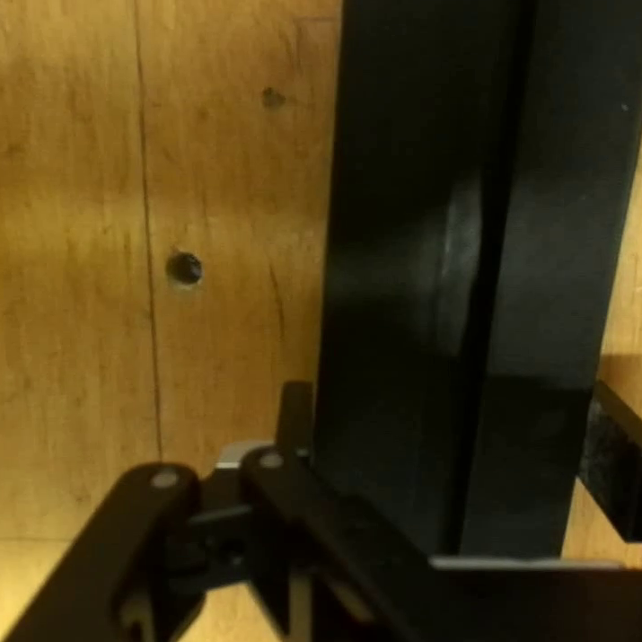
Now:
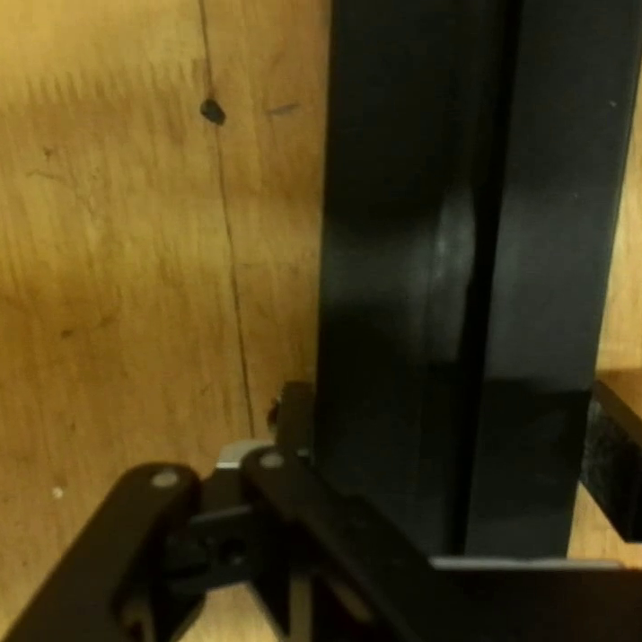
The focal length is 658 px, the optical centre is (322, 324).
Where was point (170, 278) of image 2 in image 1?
[79, 112]
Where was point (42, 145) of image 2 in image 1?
out of view
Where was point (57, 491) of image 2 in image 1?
out of view
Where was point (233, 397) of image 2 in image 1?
[133, 241]
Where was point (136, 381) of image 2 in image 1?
[39, 215]
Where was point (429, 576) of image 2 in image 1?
on the gripper
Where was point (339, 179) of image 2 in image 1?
moved
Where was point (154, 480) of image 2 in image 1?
on the gripper
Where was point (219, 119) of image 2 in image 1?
out of view
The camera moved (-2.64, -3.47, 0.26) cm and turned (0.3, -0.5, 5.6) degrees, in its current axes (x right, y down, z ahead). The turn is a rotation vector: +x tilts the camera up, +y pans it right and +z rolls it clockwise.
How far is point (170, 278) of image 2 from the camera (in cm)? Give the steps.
Same point in image 1: (79, 112)
Lens distortion: small
Corrected for the turn = (79, 112) rotated by (-0.3, 0.5, -5.6) degrees = (67, 141)
Parallax in y = 141 - 278 = -137 px
Pixels from centre = 141 - 324 = -183 px
Depth = (focal length × move down - pixels from centre × move ahead) / parallax = (658 × (-3.47) - (-183) × 0.26) / (-137) = (-2283.26 - (-47.58)) / (-137) = -2235.68 / (-137) = 16.3 cm
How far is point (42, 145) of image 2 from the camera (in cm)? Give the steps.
Same point in image 1: out of view, so can't triangulate
Estimated depth ≈ 15.6 cm
